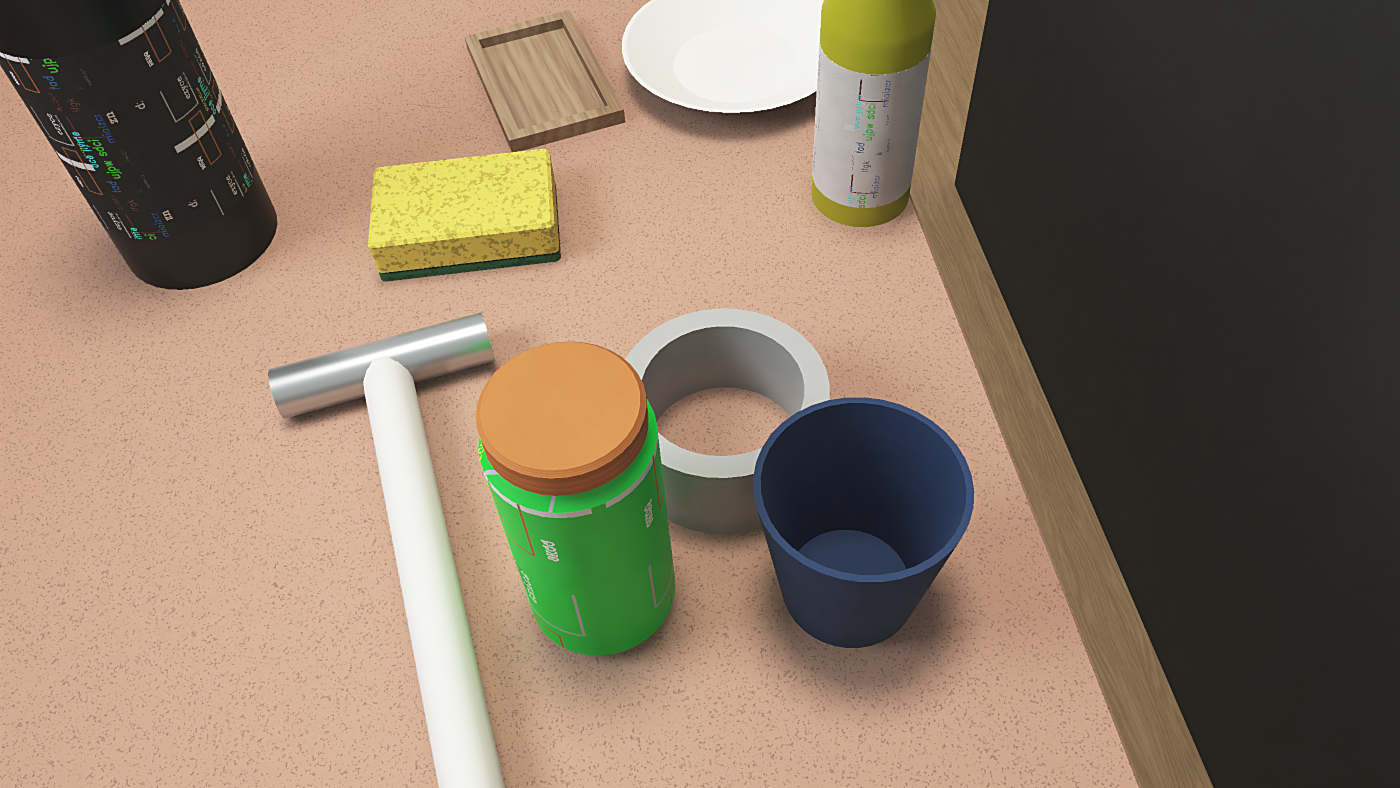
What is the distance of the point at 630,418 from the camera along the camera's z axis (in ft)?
1.265

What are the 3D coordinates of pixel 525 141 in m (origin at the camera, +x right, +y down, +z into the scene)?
(-0.109, -0.157, 0.691)

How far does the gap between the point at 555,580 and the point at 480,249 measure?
252 mm

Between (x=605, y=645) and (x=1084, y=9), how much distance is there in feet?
3.198

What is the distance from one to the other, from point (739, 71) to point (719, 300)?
0.655 feet

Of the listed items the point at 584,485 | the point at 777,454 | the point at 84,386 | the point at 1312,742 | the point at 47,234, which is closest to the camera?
the point at 584,485

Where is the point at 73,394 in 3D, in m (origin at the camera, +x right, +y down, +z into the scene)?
(-0.332, 0.000, 0.588)

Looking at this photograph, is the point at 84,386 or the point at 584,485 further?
the point at 84,386

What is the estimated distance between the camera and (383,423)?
538 mm

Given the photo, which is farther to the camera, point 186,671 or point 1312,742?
point 1312,742

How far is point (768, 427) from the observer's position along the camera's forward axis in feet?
1.830

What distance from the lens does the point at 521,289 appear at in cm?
62.2

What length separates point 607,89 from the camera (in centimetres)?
71.3

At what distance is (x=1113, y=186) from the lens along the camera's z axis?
3.811 feet

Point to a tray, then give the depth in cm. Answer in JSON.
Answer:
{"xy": [543, 81], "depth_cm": 73.2}

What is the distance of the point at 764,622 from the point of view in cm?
49.3

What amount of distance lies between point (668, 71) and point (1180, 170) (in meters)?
0.549

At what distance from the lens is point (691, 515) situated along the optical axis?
0.512 metres
